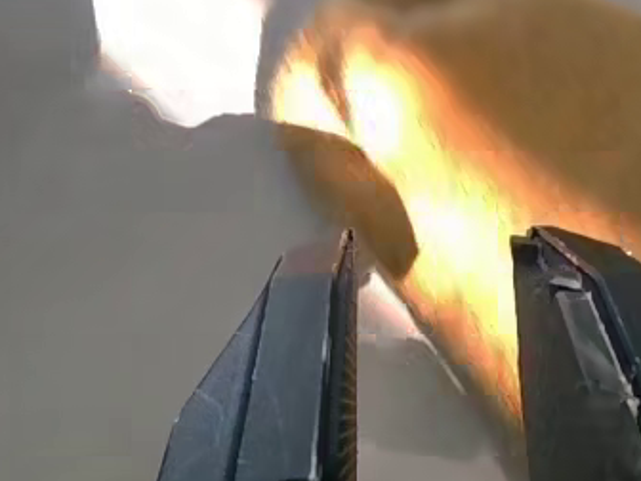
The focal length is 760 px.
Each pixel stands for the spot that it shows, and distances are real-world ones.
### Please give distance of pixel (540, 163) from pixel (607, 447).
~59 millimetres.

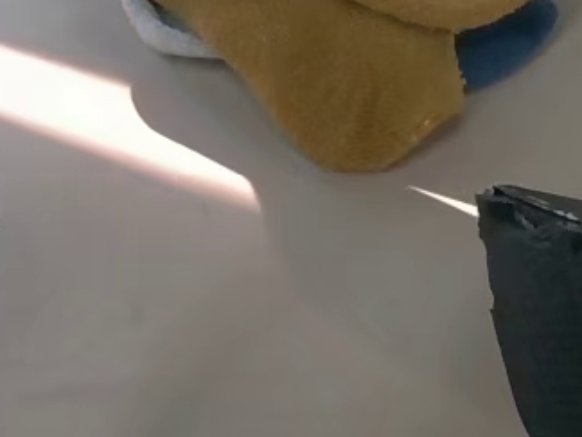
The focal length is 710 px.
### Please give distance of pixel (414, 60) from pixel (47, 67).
~150 millimetres.

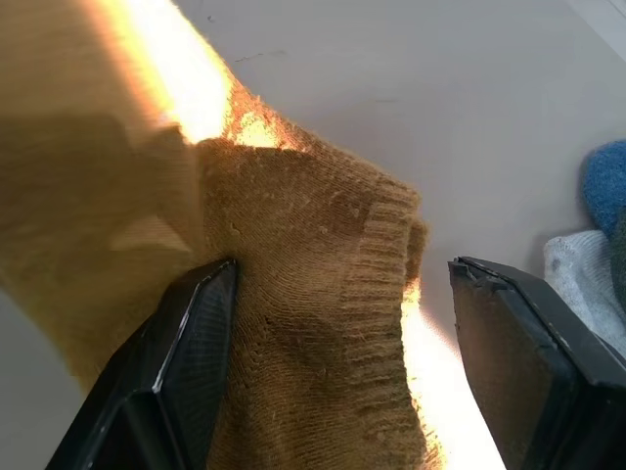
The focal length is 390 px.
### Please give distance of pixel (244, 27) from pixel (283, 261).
~92 millimetres.

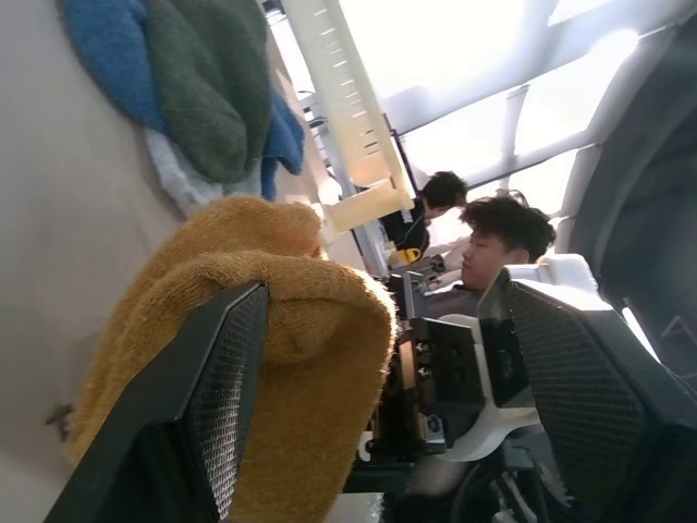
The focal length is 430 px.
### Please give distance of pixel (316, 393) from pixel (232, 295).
~45 millimetres.

